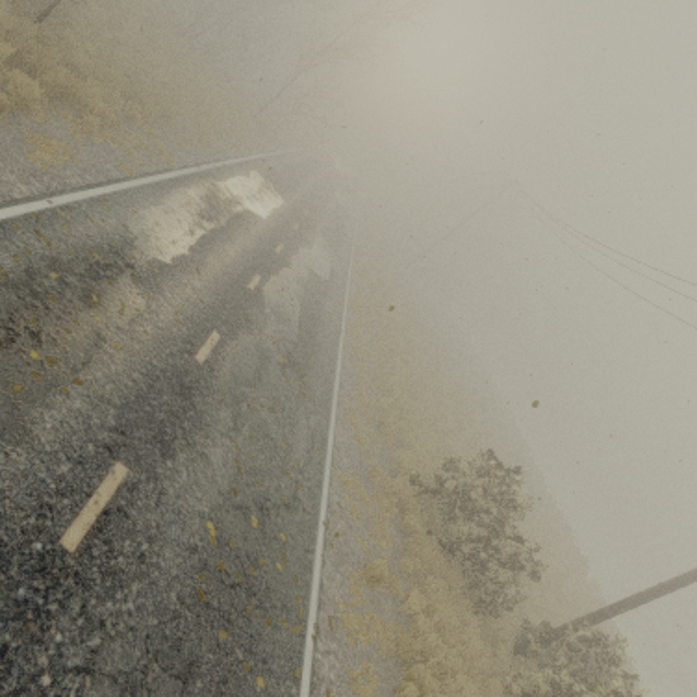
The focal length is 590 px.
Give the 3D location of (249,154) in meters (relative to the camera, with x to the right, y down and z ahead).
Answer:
(-4.75, -9.33, 28.25)

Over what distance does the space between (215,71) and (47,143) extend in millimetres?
26865

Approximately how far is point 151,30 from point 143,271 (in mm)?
20277

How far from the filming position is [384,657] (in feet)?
33.3

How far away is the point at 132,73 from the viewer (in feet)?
62.6

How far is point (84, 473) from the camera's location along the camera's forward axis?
677 cm

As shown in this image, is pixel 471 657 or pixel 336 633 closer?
pixel 336 633

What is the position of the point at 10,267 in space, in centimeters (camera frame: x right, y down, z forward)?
(-459, -111, 808)

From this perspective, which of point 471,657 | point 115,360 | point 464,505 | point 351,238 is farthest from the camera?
point 351,238

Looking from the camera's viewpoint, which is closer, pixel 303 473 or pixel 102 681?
pixel 102 681

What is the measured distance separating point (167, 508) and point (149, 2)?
31.2m

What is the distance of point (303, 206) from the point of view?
3013cm

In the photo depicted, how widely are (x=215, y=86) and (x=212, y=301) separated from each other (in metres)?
23.3

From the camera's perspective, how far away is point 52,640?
17.3 ft

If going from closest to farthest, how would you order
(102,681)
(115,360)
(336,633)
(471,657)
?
(102,681), (115,360), (336,633), (471,657)

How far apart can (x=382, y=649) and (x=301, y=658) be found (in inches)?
106

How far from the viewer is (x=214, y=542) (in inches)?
310

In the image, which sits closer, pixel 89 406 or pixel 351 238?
pixel 89 406

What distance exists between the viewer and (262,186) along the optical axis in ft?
82.7

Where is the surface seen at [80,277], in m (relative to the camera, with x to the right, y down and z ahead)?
(-4.19, -1.13, 9.31)

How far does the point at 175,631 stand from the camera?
646 centimetres
